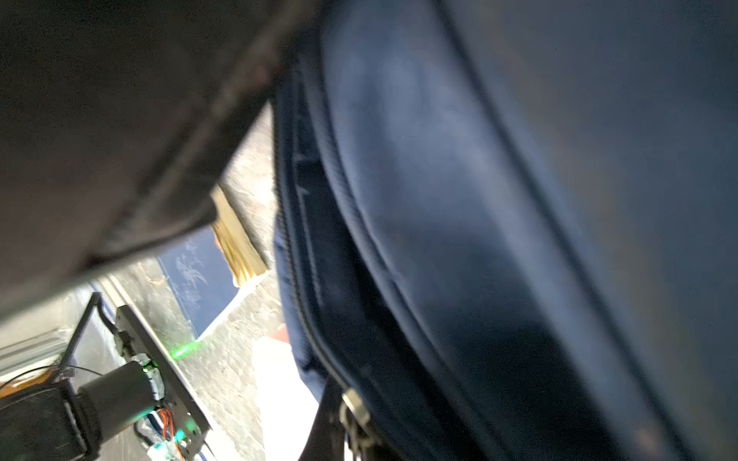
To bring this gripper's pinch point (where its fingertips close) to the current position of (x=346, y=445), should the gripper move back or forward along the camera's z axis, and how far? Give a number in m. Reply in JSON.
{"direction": "back", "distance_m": 0.034}

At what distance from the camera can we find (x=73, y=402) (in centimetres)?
28.0

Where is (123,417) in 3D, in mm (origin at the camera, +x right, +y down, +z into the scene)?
(-264, 201, 295)

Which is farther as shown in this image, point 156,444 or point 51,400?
point 156,444

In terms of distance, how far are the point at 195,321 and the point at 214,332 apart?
0.021 m

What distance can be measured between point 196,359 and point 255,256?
0.170m

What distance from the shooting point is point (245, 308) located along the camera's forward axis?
0.743 ft

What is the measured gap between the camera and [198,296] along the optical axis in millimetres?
244

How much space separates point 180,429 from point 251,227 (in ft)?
0.899

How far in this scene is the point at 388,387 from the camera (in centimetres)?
7.8

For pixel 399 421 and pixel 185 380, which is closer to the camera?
pixel 399 421

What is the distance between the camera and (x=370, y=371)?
0.081 meters

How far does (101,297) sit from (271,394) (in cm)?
37.2

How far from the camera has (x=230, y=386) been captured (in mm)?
259

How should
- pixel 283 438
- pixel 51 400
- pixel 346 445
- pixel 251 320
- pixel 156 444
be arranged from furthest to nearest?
pixel 156 444, pixel 51 400, pixel 251 320, pixel 283 438, pixel 346 445

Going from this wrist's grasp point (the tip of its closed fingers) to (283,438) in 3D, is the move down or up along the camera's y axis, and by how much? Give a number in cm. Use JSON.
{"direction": "down", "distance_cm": 8.6}

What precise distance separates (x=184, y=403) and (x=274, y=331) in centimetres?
19.2

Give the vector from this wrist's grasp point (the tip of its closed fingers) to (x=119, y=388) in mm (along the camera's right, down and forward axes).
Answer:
(-268, 121, 202)

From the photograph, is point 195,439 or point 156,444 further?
point 156,444

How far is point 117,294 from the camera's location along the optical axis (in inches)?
14.39

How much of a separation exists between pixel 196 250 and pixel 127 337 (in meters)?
0.221

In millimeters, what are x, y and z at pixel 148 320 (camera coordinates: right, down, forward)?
(-262, 109, 330)

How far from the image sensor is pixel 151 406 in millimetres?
309

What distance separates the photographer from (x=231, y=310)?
0.767 feet

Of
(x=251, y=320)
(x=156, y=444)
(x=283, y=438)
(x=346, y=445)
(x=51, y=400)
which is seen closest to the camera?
(x=346, y=445)

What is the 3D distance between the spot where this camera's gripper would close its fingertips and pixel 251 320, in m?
0.160

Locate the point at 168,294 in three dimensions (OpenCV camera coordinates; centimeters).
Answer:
(-21.0, 6.8, 29.2)
